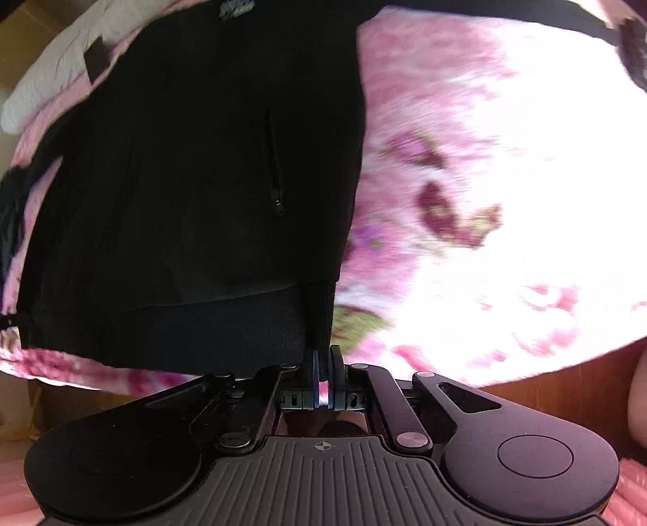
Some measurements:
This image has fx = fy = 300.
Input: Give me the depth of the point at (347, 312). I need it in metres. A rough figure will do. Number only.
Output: 0.23
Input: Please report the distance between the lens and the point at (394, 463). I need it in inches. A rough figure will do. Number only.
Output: 2
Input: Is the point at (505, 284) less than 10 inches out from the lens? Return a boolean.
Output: true
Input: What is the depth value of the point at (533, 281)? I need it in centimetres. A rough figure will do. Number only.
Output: 20
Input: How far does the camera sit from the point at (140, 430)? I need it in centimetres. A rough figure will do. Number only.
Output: 6
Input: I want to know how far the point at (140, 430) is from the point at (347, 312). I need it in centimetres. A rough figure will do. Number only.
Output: 19
